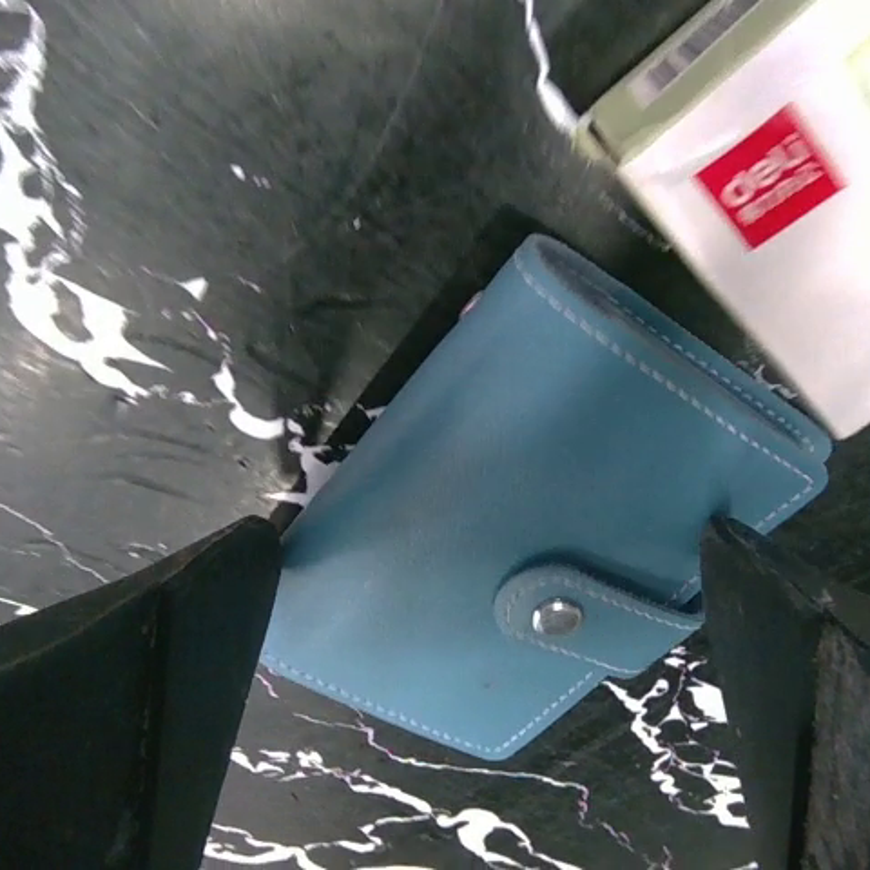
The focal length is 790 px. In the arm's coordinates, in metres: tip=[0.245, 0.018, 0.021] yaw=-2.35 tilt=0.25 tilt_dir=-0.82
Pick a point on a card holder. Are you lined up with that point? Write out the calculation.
Card holder: pixel (488, 584)
Spot straight below the gripper: (483, 535)
Gap right in the picture ≈ 0.001 m
Gap up in the picture ≈ -0.006 m
Picture right, in the arm's axes = (cos(yaw), sin(yaw)) = (cos(-2.35), sin(-2.35)) = (-0.703, -0.711)
Picture up, in the arm's axes = (-sin(yaw), cos(yaw)) = (0.711, -0.703)
Move = gap right · picture right + gap up · picture up = 0.001 · (-0.703, -0.711) + (-0.006) · (0.711, -0.703) = (-0.005, 0.004) m
Goal = tip + move = (0.245, 0.018) + (-0.005, 0.004) = (0.240, 0.022) m
Length of the move = √((-0.005)² + 0.004²) = 0.006 m
Lined up (within 0.02 m)? 0.006 < 0.02, so yes
